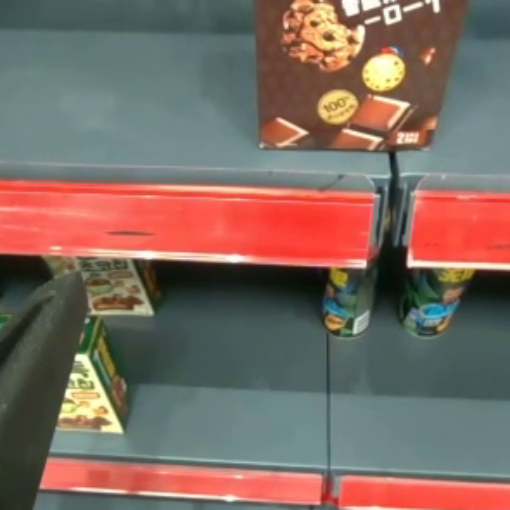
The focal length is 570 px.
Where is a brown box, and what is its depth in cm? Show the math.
Position in the image: (357, 54)
Edges: (258, 75), (448, 75)
Size in pixels = 448 - 258 = 190 px
Physical size ~ 9.4 cm
Depth = focal length * physical size / size in pixels = 570 * 9.4 / 190 = 28.2 cm
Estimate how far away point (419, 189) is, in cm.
29.8
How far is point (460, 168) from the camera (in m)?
0.295
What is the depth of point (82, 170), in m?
0.302
